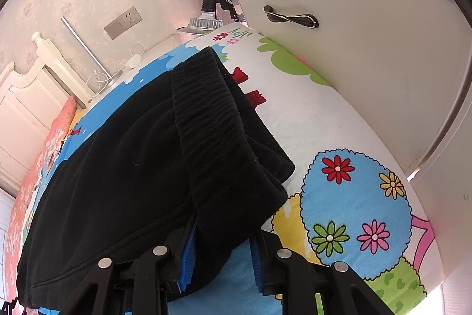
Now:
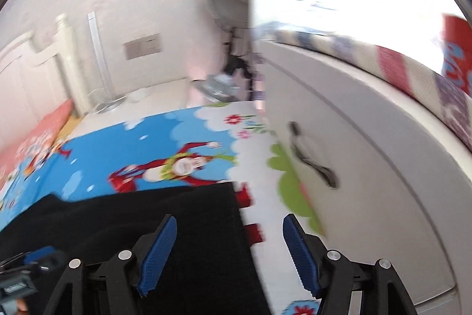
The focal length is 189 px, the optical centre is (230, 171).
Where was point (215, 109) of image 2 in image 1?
[202, 37]
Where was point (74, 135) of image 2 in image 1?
[82, 116]
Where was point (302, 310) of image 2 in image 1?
[334, 162]
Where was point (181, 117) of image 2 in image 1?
[173, 53]
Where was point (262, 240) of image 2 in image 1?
[264, 101]
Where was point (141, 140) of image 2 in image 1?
[141, 82]
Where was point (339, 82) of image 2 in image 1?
out of view
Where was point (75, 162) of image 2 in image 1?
[86, 131]
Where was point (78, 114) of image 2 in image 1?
[83, 105]
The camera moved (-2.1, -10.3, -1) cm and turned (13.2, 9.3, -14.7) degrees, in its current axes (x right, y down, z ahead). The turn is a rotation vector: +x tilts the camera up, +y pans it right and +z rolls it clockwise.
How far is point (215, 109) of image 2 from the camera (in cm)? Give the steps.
Match in image 1: (202, 37)
Lens distortion: too large to triangulate
Depth by eye ≈ 44.2 cm
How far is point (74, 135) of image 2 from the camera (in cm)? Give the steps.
Match in image 1: (82, 116)
Lens distortion: too large to triangulate
Depth by eye ≈ 53.6 cm
